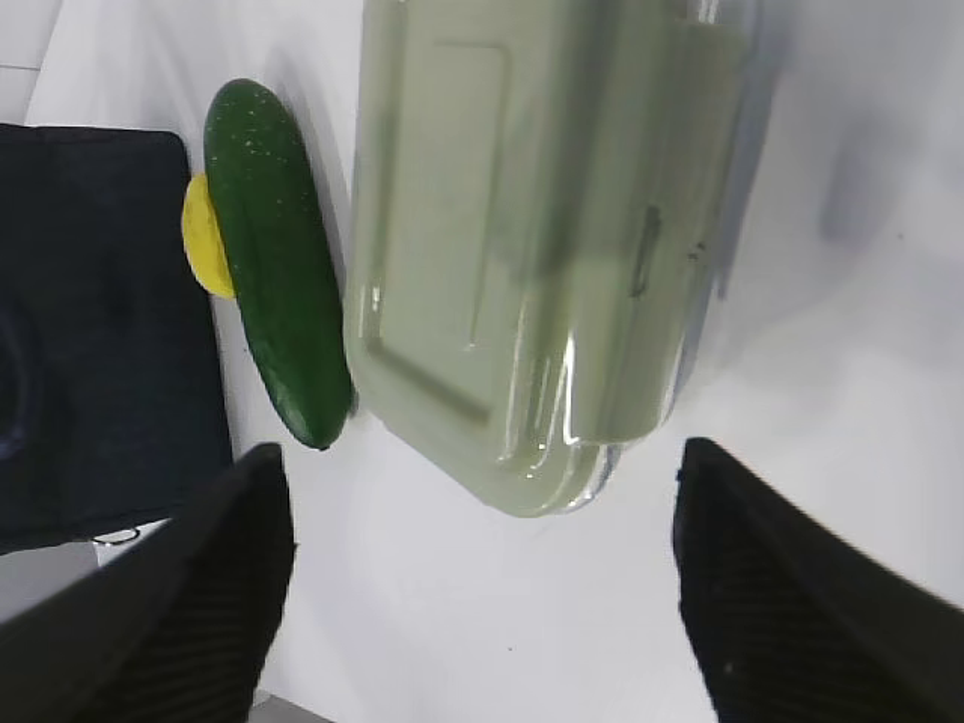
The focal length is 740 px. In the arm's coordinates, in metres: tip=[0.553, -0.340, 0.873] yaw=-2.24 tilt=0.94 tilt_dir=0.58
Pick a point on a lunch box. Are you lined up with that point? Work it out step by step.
Lunch box: at (527, 243)
Where the gripper would land if lowered straight down: (785, 397)
Offset right in the image ≈ -0.027 m
Offset up in the image ≈ 0.039 m
Image right, in the arm's axes = (cos(yaw), sin(yaw)) = (cos(-2.24), sin(-2.24)) = (-0.620, -0.784)
Image up, in the arm's axes = (-sin(yaw), cos(yaw)) = (0.784, -0.620)
Move = offset right * image right + offset up * image up = -0.027 * (-0.620, -0.784) + 0.039 * (0.784, -0.620) = (0.047, -0.003) m
Target = tip + move = (0.553, -0.340) + (0.047, -0.003) = (0.600, -0.343) m
Distance to move = sqrt(0.047^2 + (-0.003)^2) = 0.047 m
Lined up (within 0.02 m)? 0.047 >= 0.02, so no
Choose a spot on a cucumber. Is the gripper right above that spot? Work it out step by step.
Cucumber: at (274, 277)
Where the gripper would land if lowered straight down: (785, 397)
Offset right in the image ≈ -0.214 m
Offset up in the image ≈ 0.016 m
Image right, in the arm's axes = (cos(yaw), sin(yaw)) = (cos(-2.24), sin(-2.24)) = (-0.620, -0.784)
Image up, in the arm's axes = (-sin(yaw), cos(yaw)) = (0.784, -0.620)
Move = offset right * image right + offset up * image up = -0.214 * (-0.620, -0.784) + 0.016 * (0.784, -0.620) = (0.145, 0.158) m
Target = tip + move = (0.553, -0.340) + (0.145, 0.158) = (0.698, -0.182) m
Distance to move = sqrt(0.145^2 + 0.158^2) = 0.214 m
Lined up (within 0.02 m)? 0.214 >= 0.02, so no
